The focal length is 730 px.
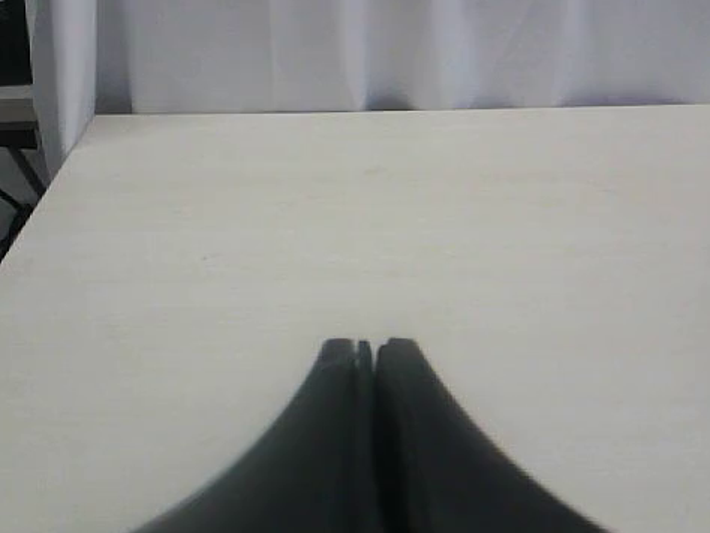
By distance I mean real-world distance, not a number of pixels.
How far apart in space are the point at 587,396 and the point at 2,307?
13.25 inches

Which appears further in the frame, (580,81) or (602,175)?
(580,81)

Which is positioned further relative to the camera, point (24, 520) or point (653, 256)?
point (653, 256)

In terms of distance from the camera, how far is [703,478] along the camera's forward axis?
0.338m

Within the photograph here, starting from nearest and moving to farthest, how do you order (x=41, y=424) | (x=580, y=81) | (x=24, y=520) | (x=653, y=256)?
(x=24, y=520) → (x=41, y=424) → (x=653, y=256) → (x=580, y=81)

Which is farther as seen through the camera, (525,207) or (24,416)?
(525,207)

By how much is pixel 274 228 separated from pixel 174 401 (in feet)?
0.551

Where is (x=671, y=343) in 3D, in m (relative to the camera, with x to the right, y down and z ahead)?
(0.178, 0.043, 0.412)

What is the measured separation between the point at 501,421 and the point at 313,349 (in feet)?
0.361

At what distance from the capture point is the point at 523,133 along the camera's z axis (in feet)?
2.104

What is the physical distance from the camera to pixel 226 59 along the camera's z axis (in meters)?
0.640

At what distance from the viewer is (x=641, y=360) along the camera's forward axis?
402mm

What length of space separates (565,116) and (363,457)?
637 millimetres

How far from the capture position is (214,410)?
377mm

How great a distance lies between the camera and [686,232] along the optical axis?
1.661ft

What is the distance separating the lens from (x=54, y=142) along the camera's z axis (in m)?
0.631

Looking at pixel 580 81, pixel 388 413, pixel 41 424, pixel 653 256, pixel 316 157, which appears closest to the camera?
pixel 388 413

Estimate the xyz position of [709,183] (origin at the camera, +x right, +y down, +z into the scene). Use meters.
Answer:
(0.275, -0.065, 0.564)

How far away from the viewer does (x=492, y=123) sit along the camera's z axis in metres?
0.660

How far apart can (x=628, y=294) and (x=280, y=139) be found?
321mm

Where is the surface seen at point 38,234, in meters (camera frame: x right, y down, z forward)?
(-0.215, -0.022, 0.513)

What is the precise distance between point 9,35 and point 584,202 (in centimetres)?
56.8

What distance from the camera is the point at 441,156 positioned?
607 millimetres
